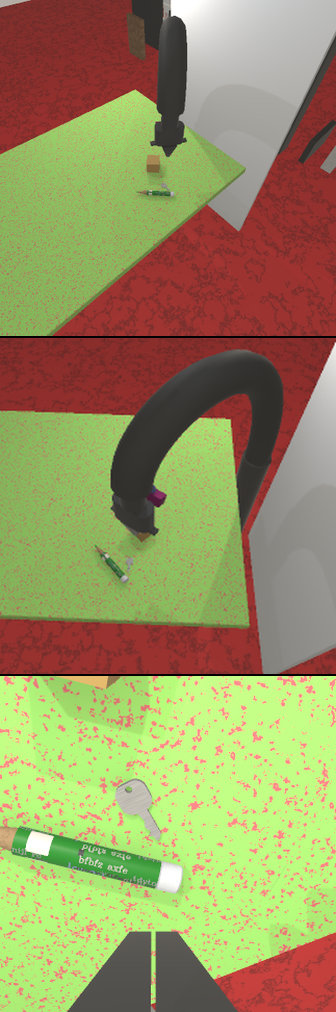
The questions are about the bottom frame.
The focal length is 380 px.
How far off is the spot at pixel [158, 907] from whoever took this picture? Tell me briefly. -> Depth: 24.8 centimeters.
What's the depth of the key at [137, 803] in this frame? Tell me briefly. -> Maybe 20.9 centimeters.
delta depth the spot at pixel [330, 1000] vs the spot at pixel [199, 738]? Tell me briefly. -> Looks like 131.2 centimeters.
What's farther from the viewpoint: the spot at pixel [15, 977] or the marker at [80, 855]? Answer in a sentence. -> The spot at pixel [15, 977] is more distant.
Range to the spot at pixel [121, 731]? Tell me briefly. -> Roughly 19.4 centimeters.
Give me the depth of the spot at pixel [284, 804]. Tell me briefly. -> About 21.4 centimeters from the camera.
